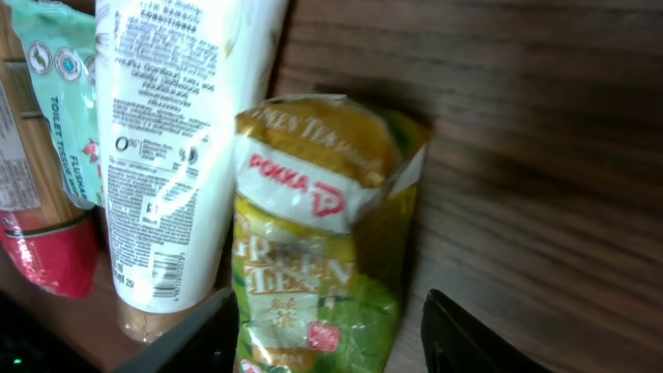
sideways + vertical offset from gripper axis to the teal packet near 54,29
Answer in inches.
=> 4.9 in to the left, 2.9 in up
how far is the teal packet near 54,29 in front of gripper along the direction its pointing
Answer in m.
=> 0.095 m
